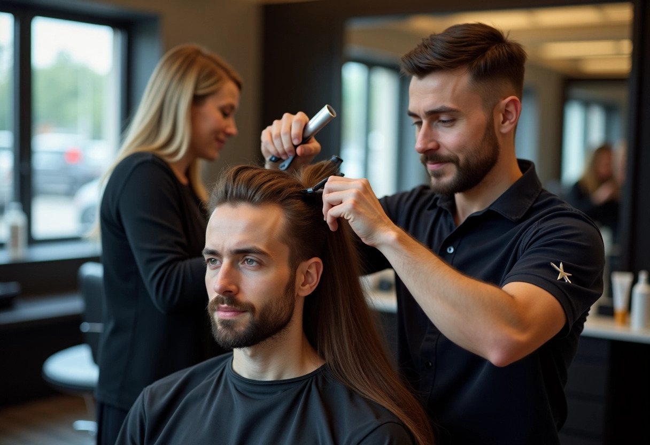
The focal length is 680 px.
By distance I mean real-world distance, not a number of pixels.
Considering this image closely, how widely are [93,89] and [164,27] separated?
26.2 inches

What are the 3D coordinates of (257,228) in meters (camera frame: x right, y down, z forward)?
(-0.15, 0.01, 1.52)

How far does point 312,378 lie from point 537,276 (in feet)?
1.87

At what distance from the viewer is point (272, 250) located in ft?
4.99

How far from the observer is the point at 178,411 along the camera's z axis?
63.6 inches

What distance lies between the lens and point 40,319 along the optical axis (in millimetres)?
3568

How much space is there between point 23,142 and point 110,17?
3.25 ft

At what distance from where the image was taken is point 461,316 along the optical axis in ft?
3.95

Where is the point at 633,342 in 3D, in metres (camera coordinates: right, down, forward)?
(1.44, 0.56, 3.18)

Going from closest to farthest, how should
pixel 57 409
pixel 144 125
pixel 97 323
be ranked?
pixel 144 125, pixel 97 323, pixel 57 409

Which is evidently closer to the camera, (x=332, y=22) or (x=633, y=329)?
(x=633, y=329)

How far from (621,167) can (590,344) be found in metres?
2.26

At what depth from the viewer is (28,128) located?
13.6ft

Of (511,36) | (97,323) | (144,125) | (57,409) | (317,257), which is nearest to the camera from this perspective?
(317,257)

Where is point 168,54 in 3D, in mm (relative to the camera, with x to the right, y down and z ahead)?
(-487, -520, 2107)

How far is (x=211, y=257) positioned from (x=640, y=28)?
2.79m

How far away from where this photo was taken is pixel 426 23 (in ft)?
20.4

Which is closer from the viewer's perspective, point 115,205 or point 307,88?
point 115,205

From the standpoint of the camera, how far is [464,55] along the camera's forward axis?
5.12ft

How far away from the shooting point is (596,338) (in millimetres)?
3146

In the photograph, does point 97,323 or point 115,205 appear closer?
point 115,205

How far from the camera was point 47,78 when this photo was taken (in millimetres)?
4270

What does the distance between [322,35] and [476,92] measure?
10.5 ft
